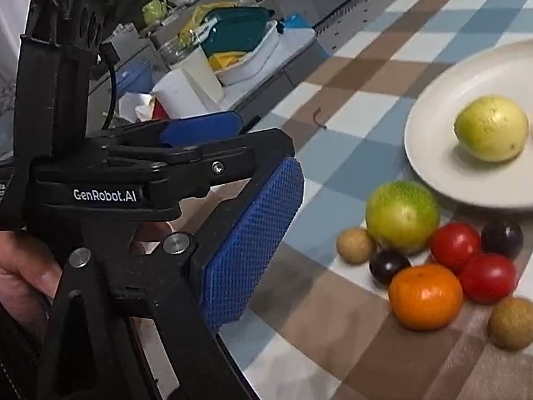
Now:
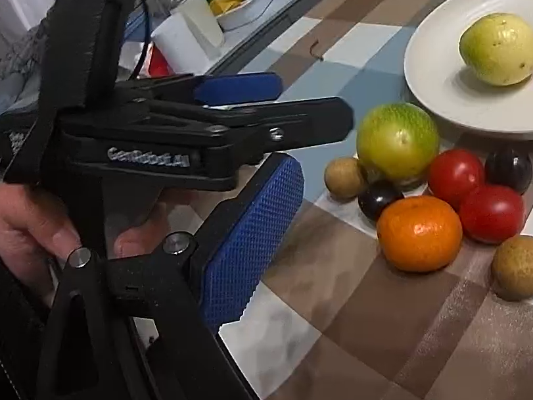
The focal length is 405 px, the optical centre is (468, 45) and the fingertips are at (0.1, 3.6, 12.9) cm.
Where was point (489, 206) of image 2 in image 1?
[485, 272]
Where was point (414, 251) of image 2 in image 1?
[422, 313]
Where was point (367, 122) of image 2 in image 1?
[374, 199]
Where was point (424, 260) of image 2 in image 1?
[431, 320]
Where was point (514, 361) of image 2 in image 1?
out of view
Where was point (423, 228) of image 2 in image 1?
[429, 293]
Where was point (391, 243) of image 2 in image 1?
[401, 305]
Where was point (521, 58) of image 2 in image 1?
[511, 140]
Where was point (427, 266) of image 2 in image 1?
[433, 324]
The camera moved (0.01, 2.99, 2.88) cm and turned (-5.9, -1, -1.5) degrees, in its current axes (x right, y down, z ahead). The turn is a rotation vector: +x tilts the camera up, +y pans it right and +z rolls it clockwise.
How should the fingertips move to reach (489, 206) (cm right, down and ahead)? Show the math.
Match in image 1: (485, 272)
Lens distortion: too large to triangulate
Depth by eye: about 19.8 cm
Right of the camera: about 1.1 cm
Down from the camera: about 8.3 cm
Offset = (right, down, depth) - fingertips = (1.1, 8.3, 19.8) - (0.1, 3.6, 12.9) = (1.0, 4.7, 6.9) cm
Would closing now pinch that exact spot? no
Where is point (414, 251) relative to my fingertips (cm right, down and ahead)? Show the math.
Match in image 1: (422, 313)
Lens distortion: too large to triangulate
Depth by eye: about 18.3 cm
Right of the camera: about -2.7 cm
Down from the camera: about 10.3 cm
Offset = (right, down, depth) - fingertips = (-2.7, 10.3, 18.3) - (0.1, 3.6, 12.9) = (-2.8, 6.7, 5.4) cm
Would closing now pinch that exact spot? no
